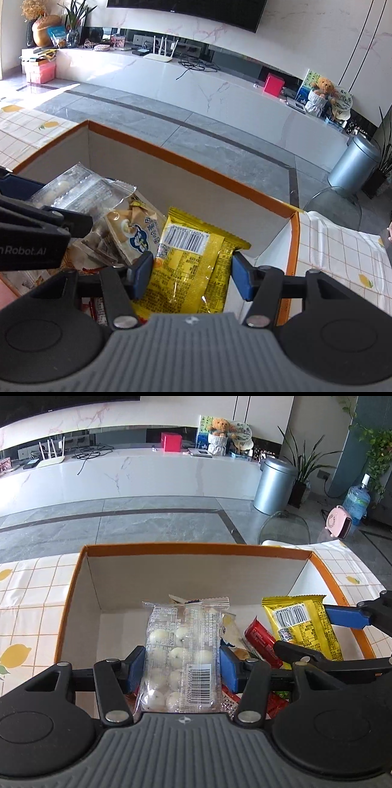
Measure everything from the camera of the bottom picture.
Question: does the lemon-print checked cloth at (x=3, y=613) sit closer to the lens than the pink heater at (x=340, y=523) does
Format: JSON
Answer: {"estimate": true}

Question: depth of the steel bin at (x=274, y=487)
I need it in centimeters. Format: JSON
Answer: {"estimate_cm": 134.4}

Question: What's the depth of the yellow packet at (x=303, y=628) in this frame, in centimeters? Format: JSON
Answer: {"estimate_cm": 17.2}

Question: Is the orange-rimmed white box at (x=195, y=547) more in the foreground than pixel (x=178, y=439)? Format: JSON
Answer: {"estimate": true}

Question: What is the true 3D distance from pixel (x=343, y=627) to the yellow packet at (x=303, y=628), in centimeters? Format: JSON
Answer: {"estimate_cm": 9.8}

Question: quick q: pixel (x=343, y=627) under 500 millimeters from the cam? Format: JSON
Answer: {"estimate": true}

